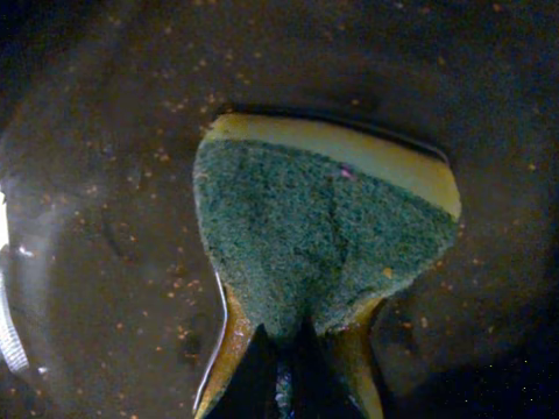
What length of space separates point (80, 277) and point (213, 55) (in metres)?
0.078

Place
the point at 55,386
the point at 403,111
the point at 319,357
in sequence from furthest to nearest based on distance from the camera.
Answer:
the point at 55,386, the point at 403,111, the point at 319,357

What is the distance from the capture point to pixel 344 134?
0.092 meters

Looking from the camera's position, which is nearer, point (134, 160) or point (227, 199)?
point (227, 199)

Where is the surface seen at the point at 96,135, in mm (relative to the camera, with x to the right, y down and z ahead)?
(-52, -21, 109)

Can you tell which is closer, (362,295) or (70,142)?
(362,295)

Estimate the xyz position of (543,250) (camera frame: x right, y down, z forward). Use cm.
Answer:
(7.3, 1.1, 10.2)

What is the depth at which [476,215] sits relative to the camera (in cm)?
10.2

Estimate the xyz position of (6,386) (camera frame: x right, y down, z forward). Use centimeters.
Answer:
(-9.1, 5.9, 12.7)

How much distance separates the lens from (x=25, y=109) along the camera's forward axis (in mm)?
109

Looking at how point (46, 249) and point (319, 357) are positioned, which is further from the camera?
point (46, 249)

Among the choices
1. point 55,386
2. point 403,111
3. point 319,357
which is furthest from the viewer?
point 55,386

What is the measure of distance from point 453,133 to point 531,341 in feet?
0.212

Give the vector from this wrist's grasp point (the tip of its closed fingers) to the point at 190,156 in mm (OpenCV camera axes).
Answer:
(-27, -49, 12)

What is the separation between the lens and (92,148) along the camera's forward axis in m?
0.110

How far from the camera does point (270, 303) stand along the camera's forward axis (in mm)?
88

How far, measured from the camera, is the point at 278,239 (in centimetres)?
8.5

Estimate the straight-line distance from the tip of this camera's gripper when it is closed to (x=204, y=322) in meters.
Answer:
0.032

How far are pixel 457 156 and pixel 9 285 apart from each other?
0.140 metres

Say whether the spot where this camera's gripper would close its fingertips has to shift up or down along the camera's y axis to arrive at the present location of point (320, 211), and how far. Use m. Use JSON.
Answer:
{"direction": "up", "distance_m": 0.034}

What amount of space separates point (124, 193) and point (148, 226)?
12 mm

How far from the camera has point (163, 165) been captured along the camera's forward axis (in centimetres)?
10.9

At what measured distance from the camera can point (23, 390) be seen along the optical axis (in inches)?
4.99

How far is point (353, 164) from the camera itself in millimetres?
80

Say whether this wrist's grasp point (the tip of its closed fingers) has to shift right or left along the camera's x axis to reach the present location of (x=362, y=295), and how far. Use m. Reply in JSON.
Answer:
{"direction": "right", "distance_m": 0.018}

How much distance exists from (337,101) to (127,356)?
3.98 inches
